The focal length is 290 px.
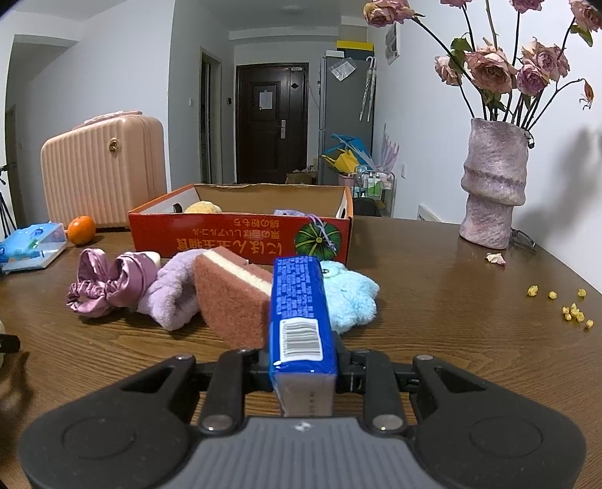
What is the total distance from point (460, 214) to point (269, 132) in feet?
13.58

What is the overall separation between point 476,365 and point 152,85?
3156mm

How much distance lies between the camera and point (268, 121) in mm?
4523

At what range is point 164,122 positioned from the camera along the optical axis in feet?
8.09

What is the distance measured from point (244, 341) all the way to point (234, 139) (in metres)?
4.90

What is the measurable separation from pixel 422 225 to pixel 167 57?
9.455ft

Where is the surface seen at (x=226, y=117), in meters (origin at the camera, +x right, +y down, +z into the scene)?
(-1.161, -2.014, 4.187)

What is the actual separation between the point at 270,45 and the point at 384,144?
3.18 metres

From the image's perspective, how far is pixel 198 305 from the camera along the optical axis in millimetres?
269

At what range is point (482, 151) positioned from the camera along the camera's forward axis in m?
0.44

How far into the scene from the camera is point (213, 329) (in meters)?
0.25

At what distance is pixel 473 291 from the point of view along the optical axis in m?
0.33

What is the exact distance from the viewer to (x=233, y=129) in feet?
14.89

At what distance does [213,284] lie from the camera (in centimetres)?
22.7

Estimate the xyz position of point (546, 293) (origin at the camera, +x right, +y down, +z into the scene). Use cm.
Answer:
(37.4, 6.4, 32.0)

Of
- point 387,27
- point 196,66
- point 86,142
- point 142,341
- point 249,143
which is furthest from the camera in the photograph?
point 249,143

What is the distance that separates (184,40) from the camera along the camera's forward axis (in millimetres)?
2397

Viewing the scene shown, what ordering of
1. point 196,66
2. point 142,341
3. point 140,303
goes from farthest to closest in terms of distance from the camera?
point 196,66 → point 140,303 → point 142,341

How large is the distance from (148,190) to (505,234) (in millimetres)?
730

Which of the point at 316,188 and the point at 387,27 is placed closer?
the point at 316,188

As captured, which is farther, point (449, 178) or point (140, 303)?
point (449, 178)

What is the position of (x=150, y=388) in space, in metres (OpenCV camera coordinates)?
(-0.045, 0.041, 0.069)

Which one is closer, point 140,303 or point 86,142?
point 140,303
